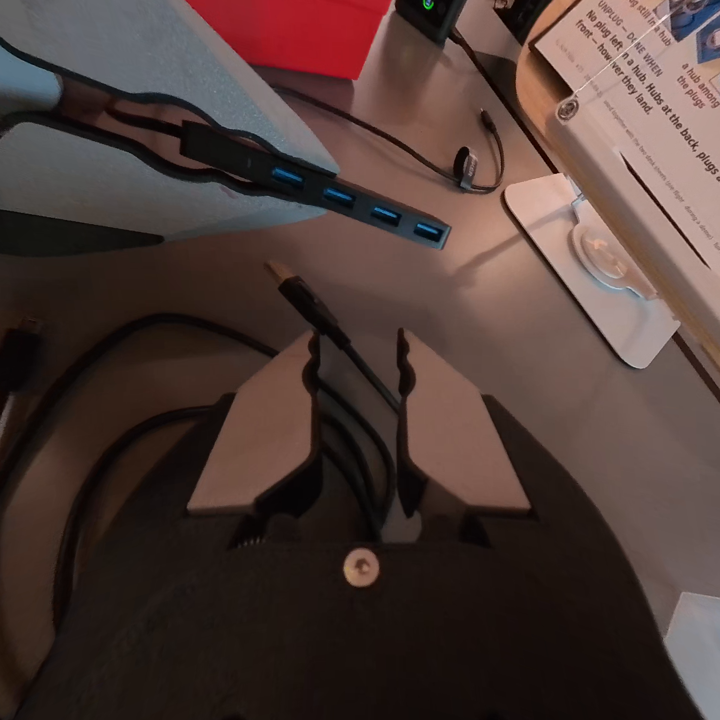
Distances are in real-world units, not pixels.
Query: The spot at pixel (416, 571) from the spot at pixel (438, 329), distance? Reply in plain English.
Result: 186 millimetres
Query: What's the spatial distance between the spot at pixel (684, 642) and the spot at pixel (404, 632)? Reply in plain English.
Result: Around 273 millimetres, point to point.
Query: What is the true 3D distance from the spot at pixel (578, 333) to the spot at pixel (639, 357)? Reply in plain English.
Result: ~75 millimetres
